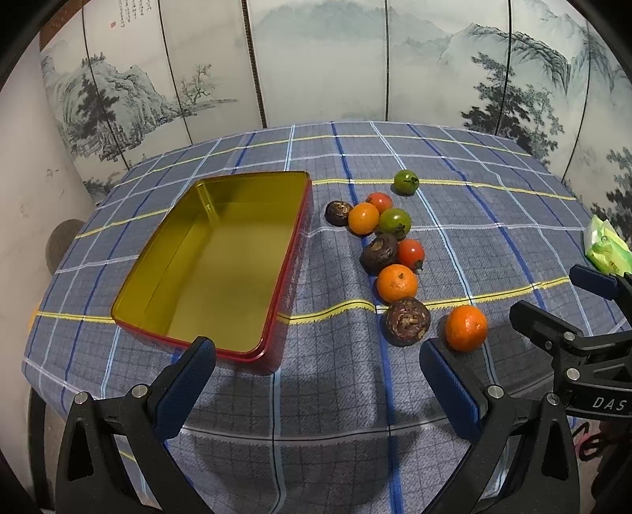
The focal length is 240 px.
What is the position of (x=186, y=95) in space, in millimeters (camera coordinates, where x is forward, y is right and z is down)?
(816, -623, -817)

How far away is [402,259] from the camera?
233 mm

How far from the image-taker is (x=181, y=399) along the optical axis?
0.227ft

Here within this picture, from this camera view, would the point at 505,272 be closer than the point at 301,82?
Yes

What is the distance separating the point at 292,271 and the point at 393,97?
3.031 ft

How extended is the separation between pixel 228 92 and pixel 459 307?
108.3 centimetres

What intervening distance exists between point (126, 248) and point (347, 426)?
41.0cm

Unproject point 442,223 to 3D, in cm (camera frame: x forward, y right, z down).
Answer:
(28.8, 16.7, -5.9)

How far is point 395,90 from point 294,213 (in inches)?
32.35

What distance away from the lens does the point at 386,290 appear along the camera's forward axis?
0.682ft

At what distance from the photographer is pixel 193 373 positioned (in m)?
0.081

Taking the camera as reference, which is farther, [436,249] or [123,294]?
[436,249]

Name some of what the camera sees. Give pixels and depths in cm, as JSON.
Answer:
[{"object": "brown fruit", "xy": [408, 321], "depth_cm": 17.9}, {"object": "painted folding screen", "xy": [316, 59], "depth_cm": 64.9}, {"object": "lone green tomato", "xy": [406, 182], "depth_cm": 30.9}, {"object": "empty red toffee tin", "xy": [221, 261], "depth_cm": 27.3}]

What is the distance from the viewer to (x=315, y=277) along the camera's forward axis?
24.7cm

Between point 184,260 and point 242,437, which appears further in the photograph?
point 184,260

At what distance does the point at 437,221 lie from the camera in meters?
0.291

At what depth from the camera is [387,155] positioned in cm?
41.9

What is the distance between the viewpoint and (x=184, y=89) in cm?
79.2
